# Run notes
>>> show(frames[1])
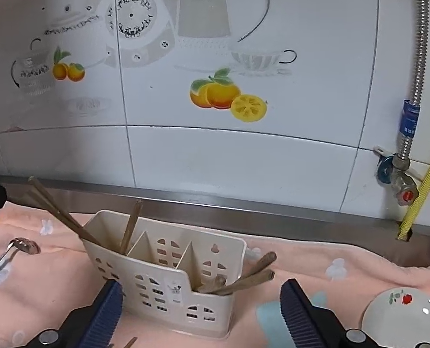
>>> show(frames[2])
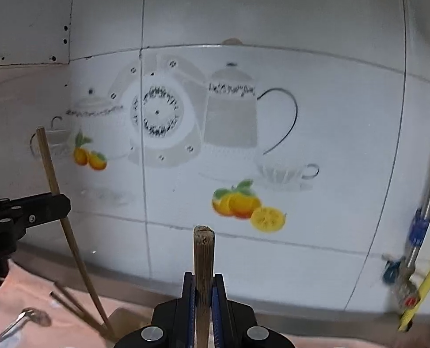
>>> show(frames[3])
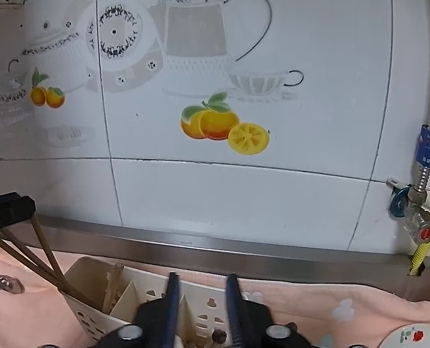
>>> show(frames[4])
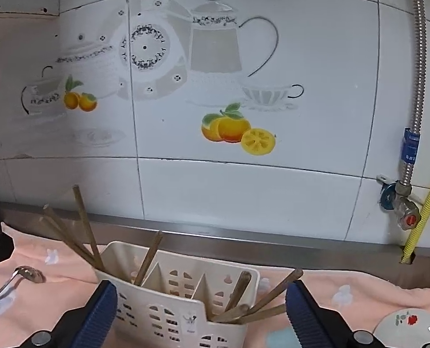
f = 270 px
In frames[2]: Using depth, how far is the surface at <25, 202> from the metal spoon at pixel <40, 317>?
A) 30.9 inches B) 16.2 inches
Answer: B)
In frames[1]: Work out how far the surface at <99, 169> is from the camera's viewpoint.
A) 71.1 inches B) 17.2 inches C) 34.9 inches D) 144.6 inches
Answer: B)
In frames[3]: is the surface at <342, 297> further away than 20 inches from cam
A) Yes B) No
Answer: B)
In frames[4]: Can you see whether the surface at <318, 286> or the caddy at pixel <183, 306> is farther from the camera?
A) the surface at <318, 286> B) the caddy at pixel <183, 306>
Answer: A)
